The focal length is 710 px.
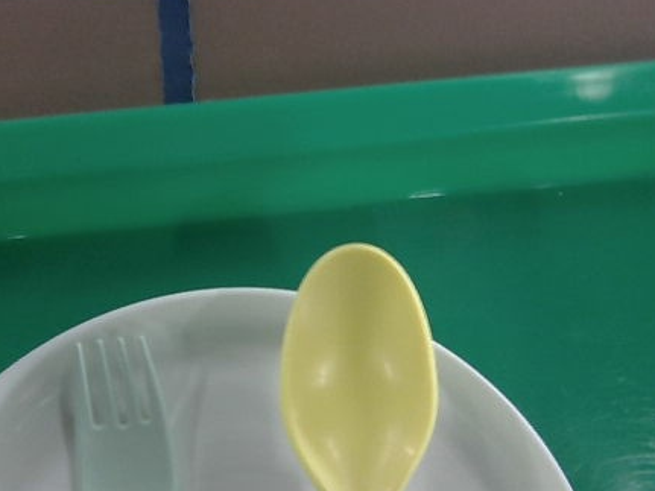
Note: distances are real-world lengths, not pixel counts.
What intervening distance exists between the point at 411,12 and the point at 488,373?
10.9 centimetres

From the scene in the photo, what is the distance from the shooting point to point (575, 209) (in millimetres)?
207

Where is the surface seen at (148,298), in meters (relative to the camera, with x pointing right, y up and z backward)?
(-0.050, -0.015, -0.195)

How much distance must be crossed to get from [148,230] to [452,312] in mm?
89

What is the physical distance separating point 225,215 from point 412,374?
0.072 m

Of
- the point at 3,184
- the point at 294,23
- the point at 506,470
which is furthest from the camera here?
the point at 294,23

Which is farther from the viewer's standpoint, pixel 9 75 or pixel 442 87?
pixel 9 75

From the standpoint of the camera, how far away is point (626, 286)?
0.678 ft

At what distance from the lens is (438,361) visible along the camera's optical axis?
18.4 cm

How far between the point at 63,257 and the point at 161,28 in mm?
73

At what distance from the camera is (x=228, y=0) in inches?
8.28

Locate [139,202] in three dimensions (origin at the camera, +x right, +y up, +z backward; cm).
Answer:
(-5.0, 1.1, -18.8)

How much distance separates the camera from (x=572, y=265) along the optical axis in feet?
0.676

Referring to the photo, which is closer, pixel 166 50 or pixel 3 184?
pixel 3 184

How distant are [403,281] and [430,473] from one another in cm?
6.2

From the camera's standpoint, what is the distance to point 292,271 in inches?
7.86

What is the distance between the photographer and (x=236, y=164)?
0.173 m

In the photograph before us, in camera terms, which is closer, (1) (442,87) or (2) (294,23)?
(1) (442,87)

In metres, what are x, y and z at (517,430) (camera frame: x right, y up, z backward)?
(0.050, -0.048, -0.185)

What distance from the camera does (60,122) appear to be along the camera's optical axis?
0.165 meters

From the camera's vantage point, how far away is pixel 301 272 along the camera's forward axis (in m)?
0.200

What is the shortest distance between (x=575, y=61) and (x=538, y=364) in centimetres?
9.3

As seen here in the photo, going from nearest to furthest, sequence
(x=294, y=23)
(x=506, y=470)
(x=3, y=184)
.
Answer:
1. (x=3, y=184)
2. (x=506, y=470)
3. (x=294, y=23)
